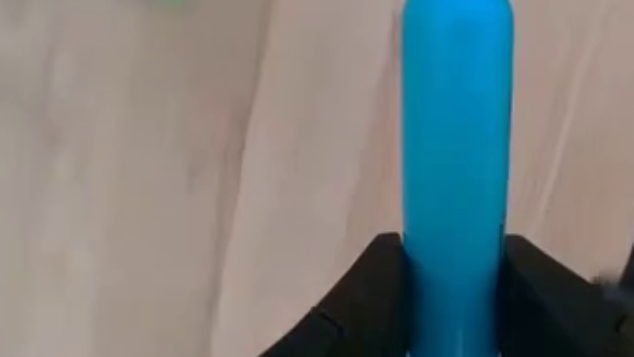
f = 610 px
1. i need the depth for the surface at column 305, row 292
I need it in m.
Somewhere near 0.264 m.
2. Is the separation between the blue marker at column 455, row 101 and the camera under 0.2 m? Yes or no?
yes
